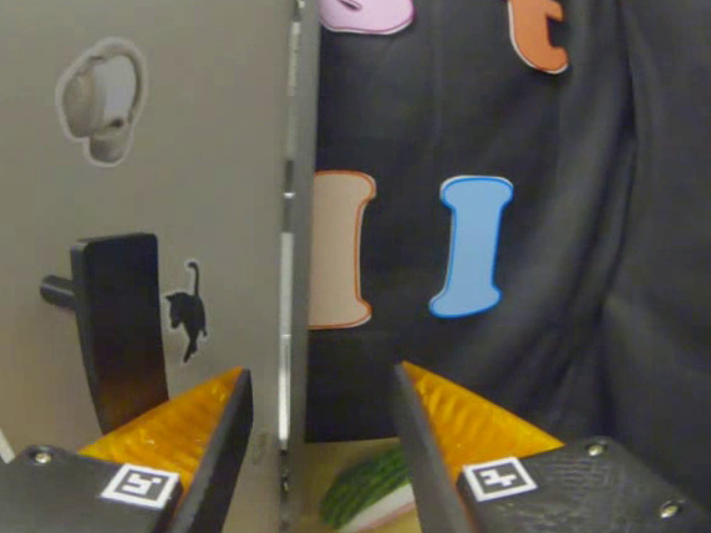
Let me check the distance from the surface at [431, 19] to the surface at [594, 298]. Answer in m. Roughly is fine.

0.80

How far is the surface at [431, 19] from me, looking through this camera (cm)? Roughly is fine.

62

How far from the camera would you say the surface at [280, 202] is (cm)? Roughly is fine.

30

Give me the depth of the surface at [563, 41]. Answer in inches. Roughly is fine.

27

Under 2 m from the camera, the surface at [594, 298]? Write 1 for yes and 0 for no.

1

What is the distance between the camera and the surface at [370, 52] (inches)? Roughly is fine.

24

